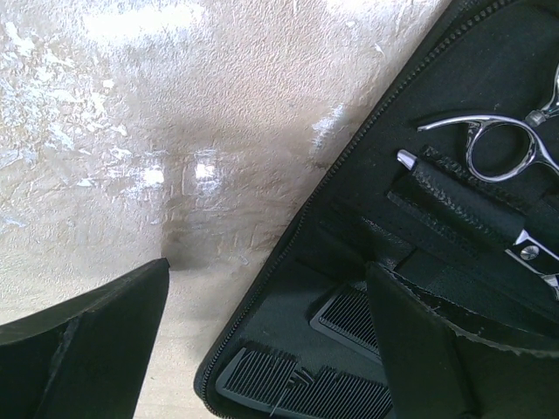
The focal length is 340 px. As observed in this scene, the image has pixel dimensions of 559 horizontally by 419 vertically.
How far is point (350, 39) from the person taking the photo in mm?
111

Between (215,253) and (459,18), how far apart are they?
0.407 feet

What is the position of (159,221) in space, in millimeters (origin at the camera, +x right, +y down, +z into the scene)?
(-53, 4, 142)

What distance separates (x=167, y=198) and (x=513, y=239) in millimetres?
140

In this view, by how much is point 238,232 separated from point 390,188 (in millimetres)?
65

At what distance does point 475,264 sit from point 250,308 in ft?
0.327

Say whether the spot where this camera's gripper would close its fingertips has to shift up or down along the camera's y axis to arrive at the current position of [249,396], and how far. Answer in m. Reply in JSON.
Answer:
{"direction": "down", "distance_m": 0.064}

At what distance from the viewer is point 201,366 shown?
15.9cm

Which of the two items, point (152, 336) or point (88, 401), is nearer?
point (88, 401)

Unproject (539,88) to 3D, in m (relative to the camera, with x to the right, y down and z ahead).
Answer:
(0.083, -0.040, 0.110)

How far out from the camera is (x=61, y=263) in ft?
0.496

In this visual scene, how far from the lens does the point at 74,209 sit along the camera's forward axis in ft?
0.455

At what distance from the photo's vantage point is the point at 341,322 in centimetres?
15.4

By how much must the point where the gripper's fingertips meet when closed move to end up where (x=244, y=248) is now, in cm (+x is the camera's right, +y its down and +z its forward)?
(-1.0, -0.9, 0.2)

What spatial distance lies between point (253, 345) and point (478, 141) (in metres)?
0.122

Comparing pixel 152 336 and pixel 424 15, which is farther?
pixel 152 336

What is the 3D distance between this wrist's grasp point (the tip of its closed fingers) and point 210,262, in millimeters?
26

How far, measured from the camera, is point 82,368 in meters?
0.084

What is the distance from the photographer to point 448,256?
14.5 cm

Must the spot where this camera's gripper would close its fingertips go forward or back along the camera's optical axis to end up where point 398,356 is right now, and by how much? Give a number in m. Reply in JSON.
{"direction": "back", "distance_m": 0.042}

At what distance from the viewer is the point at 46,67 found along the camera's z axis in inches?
4.43

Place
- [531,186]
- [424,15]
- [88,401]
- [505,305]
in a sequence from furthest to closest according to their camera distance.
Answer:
1. [505,305]
2. [531,186]
3. [424,15]
4. [88,401]

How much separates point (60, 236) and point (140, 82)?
0.254 ft

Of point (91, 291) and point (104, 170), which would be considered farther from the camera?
point (104, 170)

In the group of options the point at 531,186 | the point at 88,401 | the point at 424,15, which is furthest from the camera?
the point at 531,186

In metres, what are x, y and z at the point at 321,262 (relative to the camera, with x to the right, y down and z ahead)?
(0.015, 0.021, 0.143)

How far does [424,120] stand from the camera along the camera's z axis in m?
0.115
